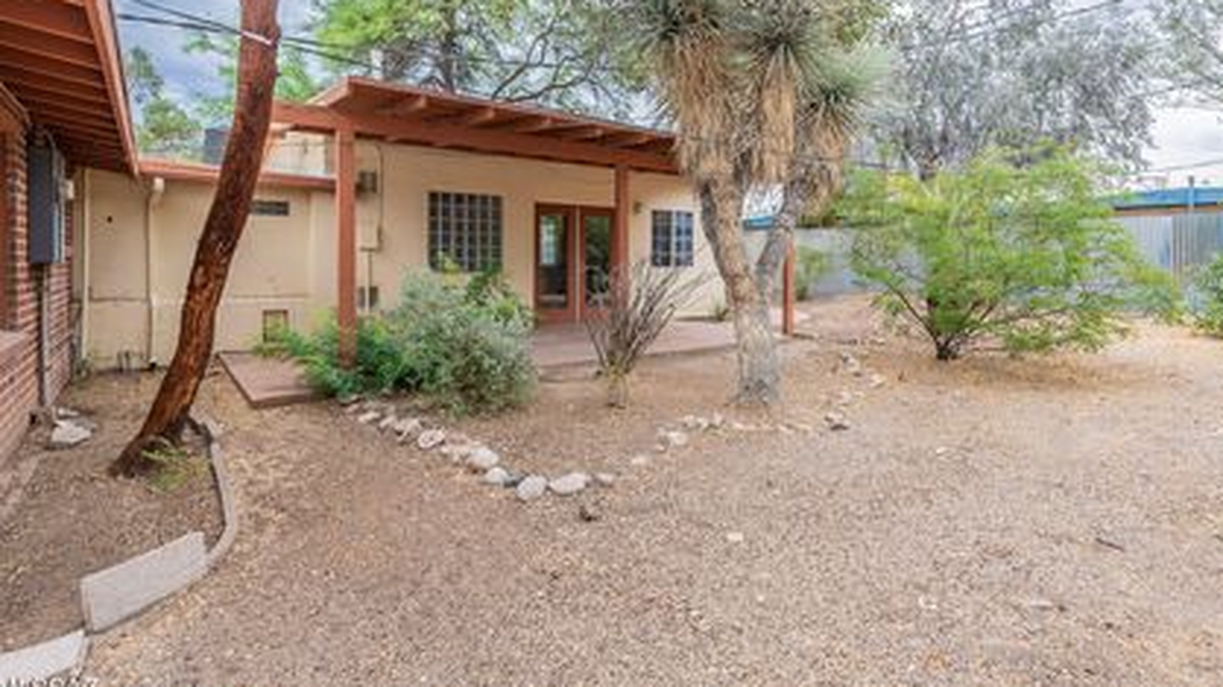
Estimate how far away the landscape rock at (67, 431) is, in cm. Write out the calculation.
Opposite edges: (48, 435), (91, 432)
Physical size ≈ 33.3 cm
Apparent size = √((91 - 48)² + (435 - 432)²) = 43 px
Focal length ≈ 650 px
Distance from the camera = focal length · physical size / apparent size = 650 · 33.3 / 43 = 503.4 cm
